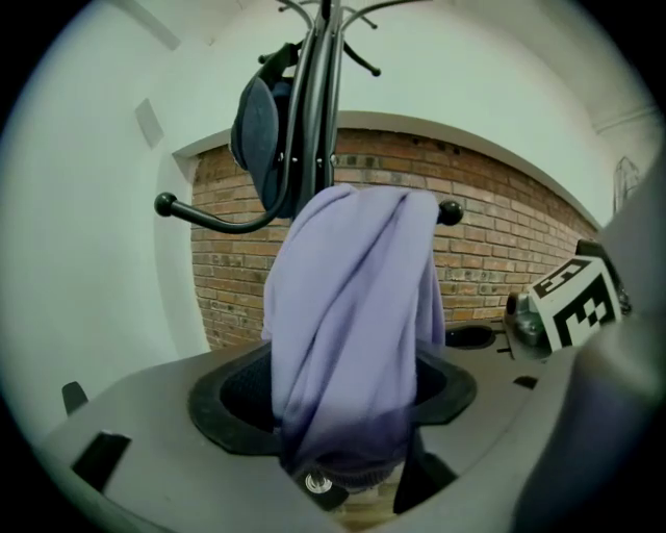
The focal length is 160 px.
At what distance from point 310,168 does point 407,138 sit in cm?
60.8

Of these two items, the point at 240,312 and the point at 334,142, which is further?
the point at 240,312

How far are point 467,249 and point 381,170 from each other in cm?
46.7

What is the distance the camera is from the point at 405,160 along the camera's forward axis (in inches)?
19.75

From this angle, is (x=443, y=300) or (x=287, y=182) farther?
(x=443, y=300)

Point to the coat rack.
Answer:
(317, 105)

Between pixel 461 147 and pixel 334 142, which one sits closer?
pixel 334 142

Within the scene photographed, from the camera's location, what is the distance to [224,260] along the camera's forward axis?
62.3cm

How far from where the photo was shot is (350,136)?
0.50 meters

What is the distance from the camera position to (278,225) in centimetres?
57.9

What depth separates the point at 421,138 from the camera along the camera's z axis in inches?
18.75

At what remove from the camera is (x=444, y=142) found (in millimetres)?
465

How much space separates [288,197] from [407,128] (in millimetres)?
567

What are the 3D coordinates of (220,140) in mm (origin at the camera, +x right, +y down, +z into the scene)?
(-471, -509, 450)

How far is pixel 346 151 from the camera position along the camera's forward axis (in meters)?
0.52

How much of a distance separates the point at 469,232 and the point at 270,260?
81.9 centimetres

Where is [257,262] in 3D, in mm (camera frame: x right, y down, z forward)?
(-323, -8, 608)

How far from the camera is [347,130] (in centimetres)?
49.7

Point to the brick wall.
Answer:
(510, 251)
